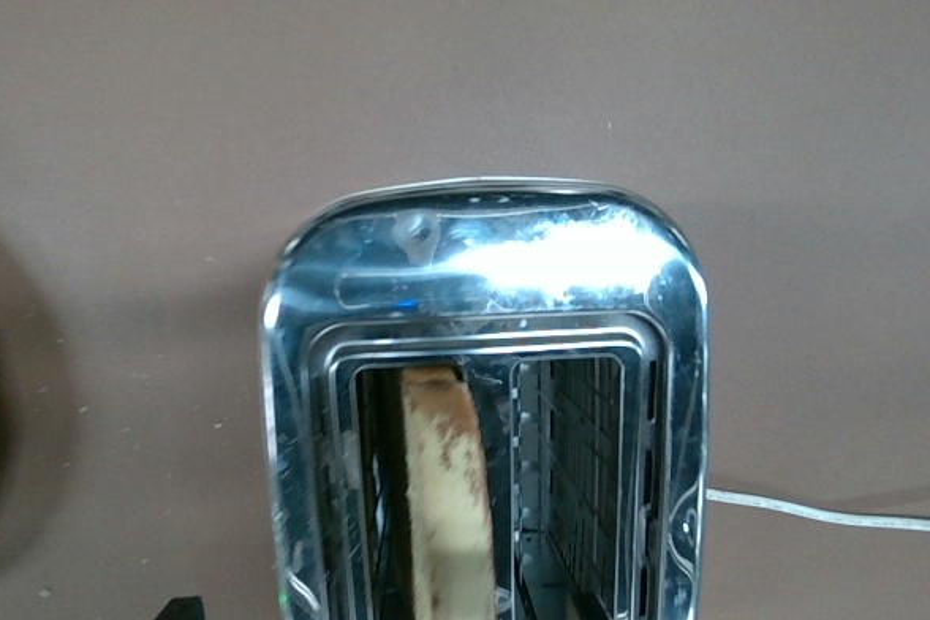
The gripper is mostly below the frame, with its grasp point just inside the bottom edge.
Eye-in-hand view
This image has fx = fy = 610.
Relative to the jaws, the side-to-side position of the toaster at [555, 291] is 5.2 cm to the right.
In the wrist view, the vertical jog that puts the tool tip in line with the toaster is 8.4 cm up.
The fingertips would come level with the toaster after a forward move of 4.0 cm.
